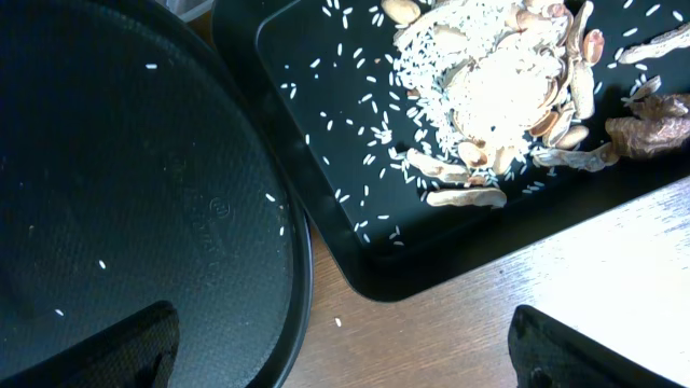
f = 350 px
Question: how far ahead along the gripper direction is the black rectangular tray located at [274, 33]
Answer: 15 cm

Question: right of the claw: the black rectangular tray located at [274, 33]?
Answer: no

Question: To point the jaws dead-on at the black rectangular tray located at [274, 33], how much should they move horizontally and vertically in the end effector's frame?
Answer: left: 4 cm, up: 7 cm

